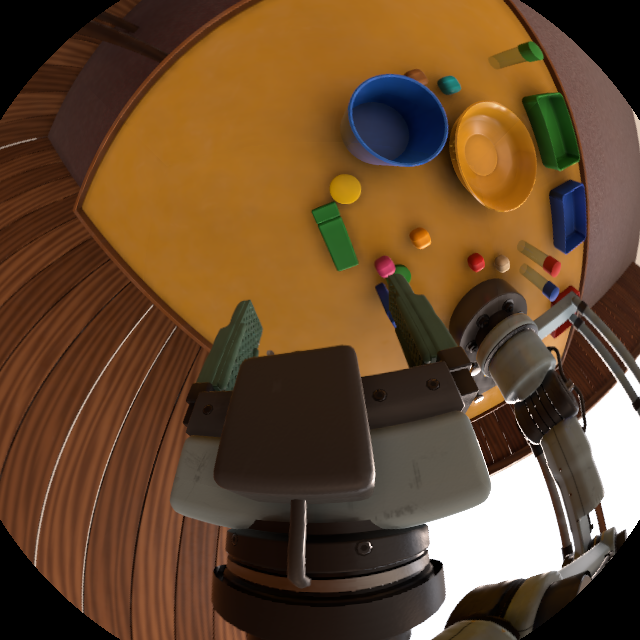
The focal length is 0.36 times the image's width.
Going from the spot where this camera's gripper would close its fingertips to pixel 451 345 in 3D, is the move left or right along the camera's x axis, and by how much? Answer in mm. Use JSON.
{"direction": "right", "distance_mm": 56}

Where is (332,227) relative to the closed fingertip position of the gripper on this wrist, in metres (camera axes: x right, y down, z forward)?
(0.014, -0.096, 0.091)

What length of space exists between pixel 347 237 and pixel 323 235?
2.9cm

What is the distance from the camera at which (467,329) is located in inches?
12.11

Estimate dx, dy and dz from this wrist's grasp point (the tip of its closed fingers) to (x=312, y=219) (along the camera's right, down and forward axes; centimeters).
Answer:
(-1.0, -11.0, 9.8)

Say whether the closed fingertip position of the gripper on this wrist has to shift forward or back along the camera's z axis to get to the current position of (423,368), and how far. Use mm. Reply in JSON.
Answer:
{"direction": "back", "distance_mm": 88}

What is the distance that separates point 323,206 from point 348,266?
82 mm

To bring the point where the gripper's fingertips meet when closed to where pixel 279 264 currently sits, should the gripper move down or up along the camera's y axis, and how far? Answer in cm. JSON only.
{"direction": "up", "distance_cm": 6.2}

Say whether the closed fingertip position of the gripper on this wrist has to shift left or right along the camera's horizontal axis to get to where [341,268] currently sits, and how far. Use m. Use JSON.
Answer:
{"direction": "right", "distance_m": 0.027}

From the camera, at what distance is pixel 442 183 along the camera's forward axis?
0.221 meters

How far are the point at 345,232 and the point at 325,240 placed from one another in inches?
1.01

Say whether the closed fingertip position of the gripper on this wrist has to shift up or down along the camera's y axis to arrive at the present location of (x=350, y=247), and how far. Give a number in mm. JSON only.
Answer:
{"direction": "up", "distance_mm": 76}

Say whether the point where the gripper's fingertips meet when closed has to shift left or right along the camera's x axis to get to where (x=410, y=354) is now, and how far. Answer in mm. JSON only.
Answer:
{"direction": "right", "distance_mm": 49}

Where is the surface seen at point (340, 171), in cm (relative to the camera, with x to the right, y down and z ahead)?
(2.3, -16.9, 22.0)

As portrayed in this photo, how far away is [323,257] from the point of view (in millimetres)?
287

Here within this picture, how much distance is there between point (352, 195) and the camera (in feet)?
0.755

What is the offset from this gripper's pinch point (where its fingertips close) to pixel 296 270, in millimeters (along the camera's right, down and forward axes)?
(-32, -54, 140)

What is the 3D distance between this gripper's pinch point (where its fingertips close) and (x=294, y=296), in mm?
170

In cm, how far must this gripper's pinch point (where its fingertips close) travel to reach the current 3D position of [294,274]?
15.6

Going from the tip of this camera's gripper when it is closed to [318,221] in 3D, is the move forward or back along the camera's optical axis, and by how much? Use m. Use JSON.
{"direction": "forward", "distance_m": 0.089}
